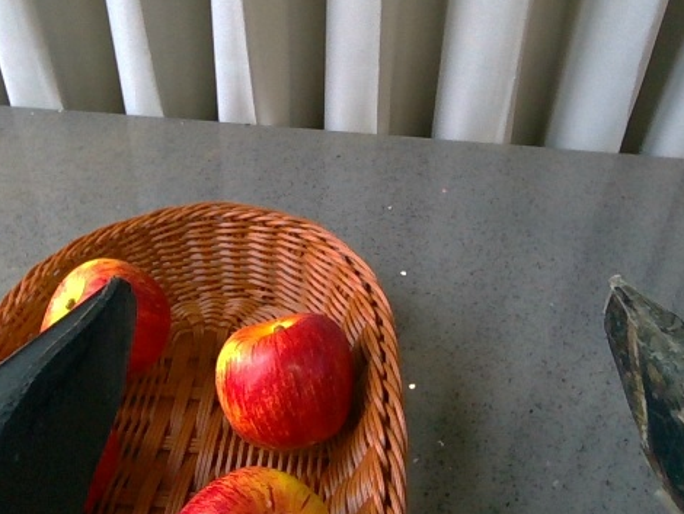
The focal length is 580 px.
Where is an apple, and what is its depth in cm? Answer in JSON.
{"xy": [285, 369], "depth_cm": 28.4}
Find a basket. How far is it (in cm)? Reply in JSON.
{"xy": [233, 264], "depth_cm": 43.4}
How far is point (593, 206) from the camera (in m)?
0.569
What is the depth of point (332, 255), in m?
0.387
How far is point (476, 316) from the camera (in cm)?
44.0
